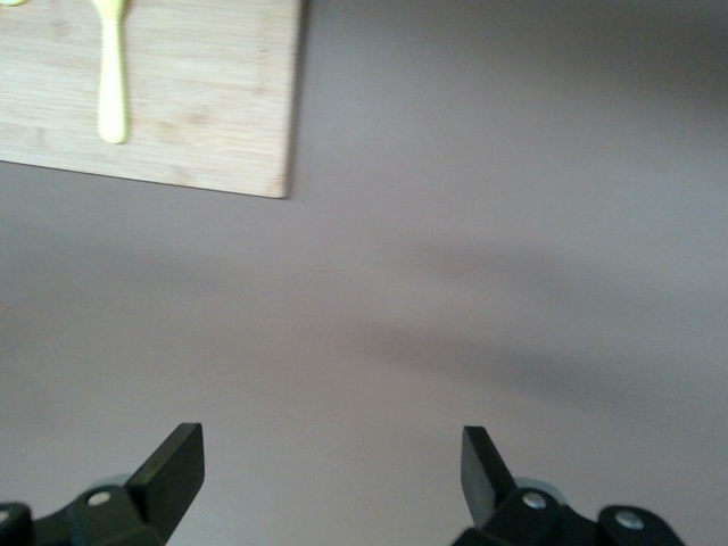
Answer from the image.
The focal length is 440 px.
**Question:** Estimate how far from the lens the surface at [87, 510] is. I need it in mm.
**Answer:** 108 mm

**Question:** Estimate how far from the lens the surface at [509, 488] is. I need it in mm.
**Answer:** 113 mm

**Question:** Estimate how far from the lens the surface at [292, 81] is. I need it in mm.
**Answer:** 389 mm

**Question:** Estimate how far from the lens the surface at [167, 64] is. I need it in mm.
**Answer:** 395 mm

**Question:** Estimate how far from the lens the surface at [689, 486] is. I need it in mm.
**Answer:** 455 mm

**Question:** Estimate how far from the lens the surface at [548, 238] is. I need it in mm.
**Answer:** 410 mm

**Question:** Range to the surface at [198, 96] in mm?
**Answer:** 398 mm

